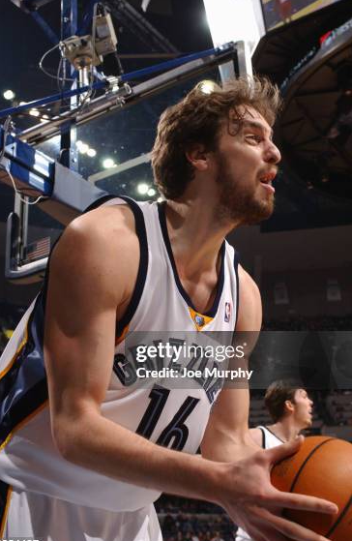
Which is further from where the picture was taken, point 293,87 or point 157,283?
point 293,87

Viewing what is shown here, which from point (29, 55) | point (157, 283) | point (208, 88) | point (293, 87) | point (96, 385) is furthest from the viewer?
point (29, 55)

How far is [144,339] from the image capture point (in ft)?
5.54

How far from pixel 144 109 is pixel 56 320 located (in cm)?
333

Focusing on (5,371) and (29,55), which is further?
(29,55)

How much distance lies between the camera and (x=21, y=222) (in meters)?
4.18

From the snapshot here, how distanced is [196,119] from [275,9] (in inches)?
199

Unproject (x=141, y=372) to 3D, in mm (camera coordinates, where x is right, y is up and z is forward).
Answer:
(-104, -308, 1733)

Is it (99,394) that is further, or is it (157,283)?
(157,283)

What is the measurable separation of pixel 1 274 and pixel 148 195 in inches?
542

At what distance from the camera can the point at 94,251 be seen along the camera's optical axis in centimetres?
153

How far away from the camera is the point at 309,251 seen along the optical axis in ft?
58.7

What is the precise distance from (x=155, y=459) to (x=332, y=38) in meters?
6.67

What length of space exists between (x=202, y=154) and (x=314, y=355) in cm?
533

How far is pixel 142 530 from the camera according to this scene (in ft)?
6.30

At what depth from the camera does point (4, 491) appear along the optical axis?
1.74 meters

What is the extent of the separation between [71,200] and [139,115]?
3.95 ft

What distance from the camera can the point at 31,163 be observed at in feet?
11.8

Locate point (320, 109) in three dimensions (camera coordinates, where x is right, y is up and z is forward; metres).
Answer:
(2.26, 2.51, 8.87)

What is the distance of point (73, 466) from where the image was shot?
1.69m

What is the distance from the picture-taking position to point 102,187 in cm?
430

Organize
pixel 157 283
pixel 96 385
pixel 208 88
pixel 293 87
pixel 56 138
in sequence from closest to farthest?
pixel 96 385 → pixel 157 283 → pixel 208 88 → pixel 56 138 → pixel 293 87

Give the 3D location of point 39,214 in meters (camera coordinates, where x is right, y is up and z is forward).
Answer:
(-1.08, 0.44, 4.48)
